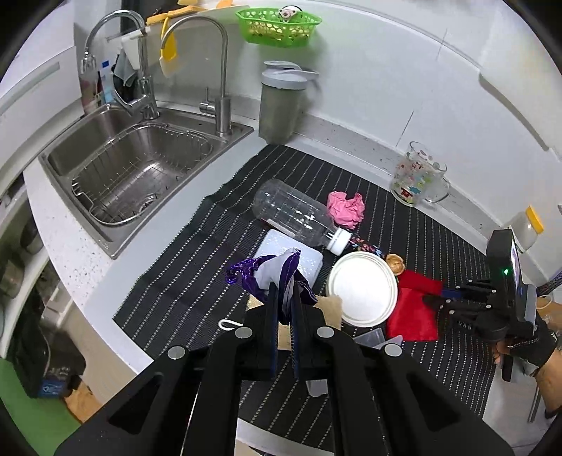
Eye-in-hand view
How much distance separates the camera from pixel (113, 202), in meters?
Looks like 0.446 meters.
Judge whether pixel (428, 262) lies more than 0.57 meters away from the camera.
no
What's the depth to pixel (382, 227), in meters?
It's 0.338 meters away.
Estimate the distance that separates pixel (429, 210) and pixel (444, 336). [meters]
Close to 0.270 meters.
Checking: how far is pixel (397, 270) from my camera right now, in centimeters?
Somewhere near 27.8 centimeters.
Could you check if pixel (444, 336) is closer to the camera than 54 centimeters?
yes
